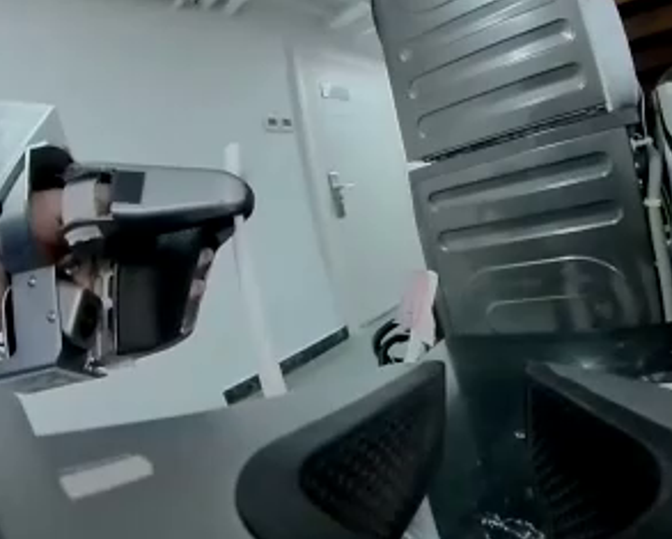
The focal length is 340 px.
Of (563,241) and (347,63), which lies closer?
(563,241)

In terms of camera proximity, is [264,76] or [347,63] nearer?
[264,76]

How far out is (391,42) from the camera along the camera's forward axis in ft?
2.35

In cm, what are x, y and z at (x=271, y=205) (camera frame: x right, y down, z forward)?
(-39.9, -37.9, 222.0)

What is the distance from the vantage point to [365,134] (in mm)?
2714

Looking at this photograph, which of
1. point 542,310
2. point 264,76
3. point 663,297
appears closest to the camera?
point 663,297

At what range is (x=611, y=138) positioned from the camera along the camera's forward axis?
431mm

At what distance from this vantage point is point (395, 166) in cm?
290.6

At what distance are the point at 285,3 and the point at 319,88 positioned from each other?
0.69 m

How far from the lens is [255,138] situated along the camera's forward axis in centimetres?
215.4

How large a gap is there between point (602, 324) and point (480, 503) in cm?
51.2

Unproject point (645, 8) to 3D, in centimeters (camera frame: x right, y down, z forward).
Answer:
(156.4, -141.7, 99.7)

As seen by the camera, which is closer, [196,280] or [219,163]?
[196,280]

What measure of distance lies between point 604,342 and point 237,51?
2.44 m

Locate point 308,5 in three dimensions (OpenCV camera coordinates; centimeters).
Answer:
(-36.1, -190.9, 225.5)

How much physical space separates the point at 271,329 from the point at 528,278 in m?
1.75

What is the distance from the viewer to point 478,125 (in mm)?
614

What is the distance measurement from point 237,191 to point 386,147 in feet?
9.31

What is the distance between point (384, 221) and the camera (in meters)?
2.80

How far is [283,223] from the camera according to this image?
2.27 m

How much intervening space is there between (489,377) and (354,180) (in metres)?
2.39

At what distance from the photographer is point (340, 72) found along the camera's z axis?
2.56 metres

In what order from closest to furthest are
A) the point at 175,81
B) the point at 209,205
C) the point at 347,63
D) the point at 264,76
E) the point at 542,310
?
the point at 209,205
the point at 542,310
the point at 175,81
the point at 264,76
the point at 347,63
